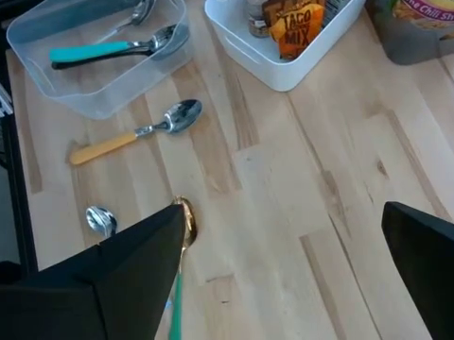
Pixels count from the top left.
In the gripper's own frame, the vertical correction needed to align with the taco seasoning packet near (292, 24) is 3.4 inches up.
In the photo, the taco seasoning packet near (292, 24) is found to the right of the gripper.
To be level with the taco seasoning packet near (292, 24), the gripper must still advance 11.5 inches.
